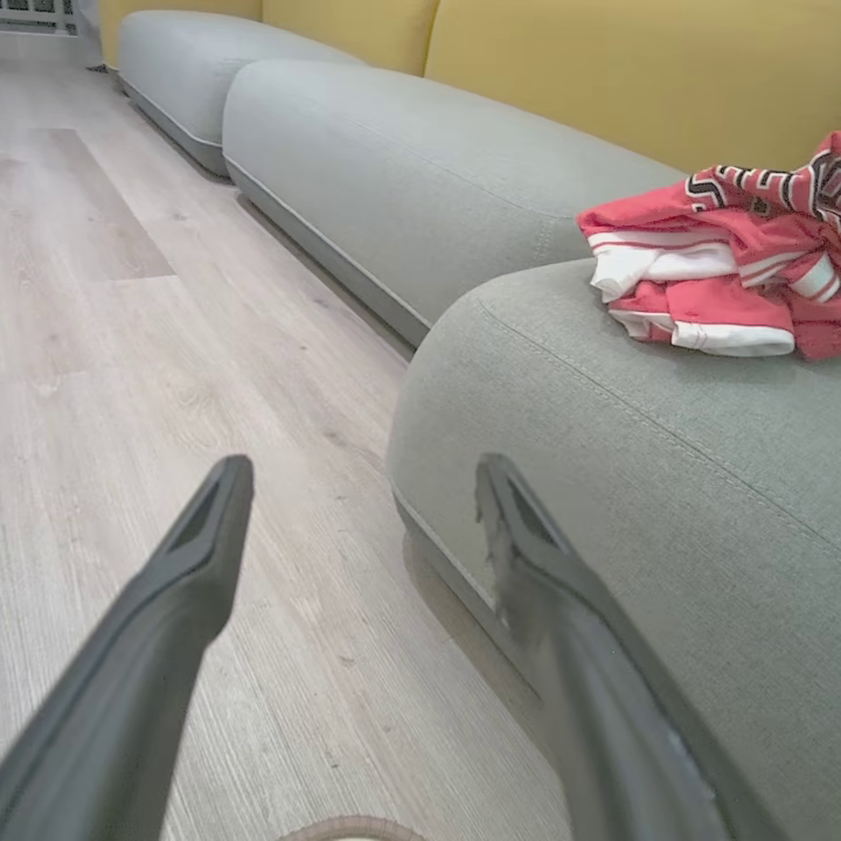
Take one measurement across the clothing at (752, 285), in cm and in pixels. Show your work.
Physical size: about 14.6 cm
Edges: (727, 164), (767, 355)
Size in the image = sqrt((767 - 727)^2 + (355 - 164)^2) = 195 px
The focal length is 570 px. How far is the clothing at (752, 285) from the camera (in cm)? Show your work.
Distance = focal length * physical size / size in the image = 570 * 14.6 / 195 = 42.7 cm
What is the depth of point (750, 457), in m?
0.355
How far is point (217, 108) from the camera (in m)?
1.606
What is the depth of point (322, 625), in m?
0.604
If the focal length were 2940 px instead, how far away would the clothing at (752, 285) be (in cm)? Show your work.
Distance = focal length * physical size / size in the image = 2940 * 14.6 / 195 = 220.1 cm
